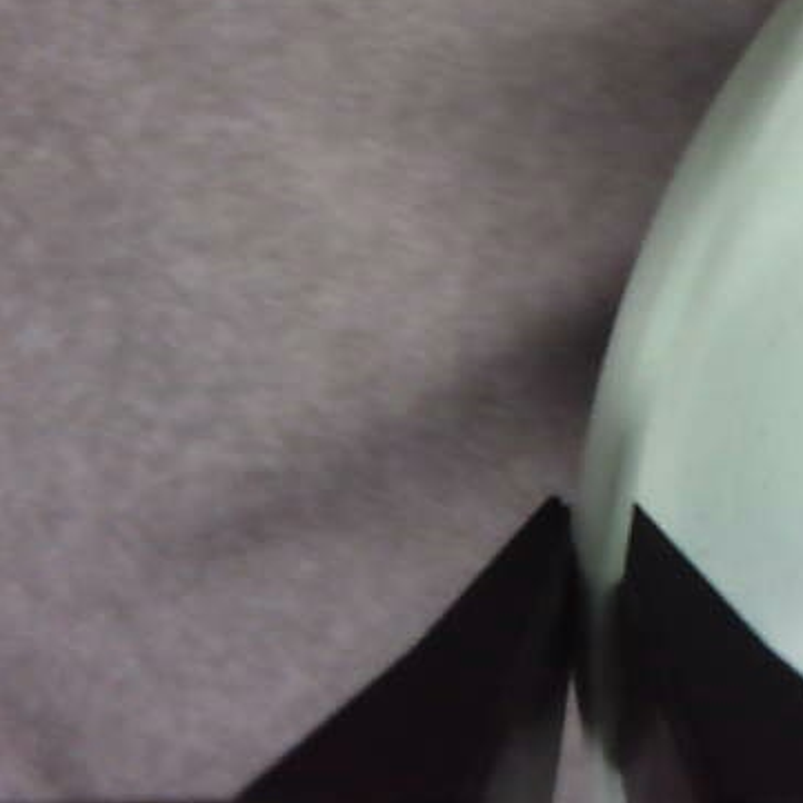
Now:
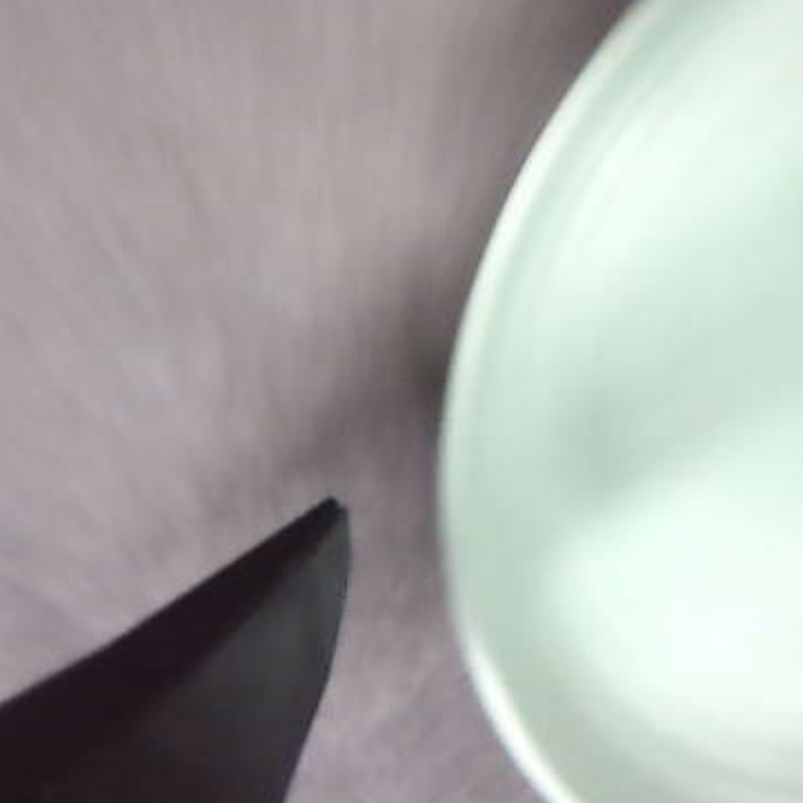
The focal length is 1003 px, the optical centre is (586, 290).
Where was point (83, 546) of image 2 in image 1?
out of view
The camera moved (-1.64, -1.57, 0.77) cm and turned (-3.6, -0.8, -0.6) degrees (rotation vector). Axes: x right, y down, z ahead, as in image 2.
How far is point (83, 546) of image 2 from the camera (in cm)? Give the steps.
Match in image 1: out of view, so can't triangulate
Depth ≈ 15.9 cm
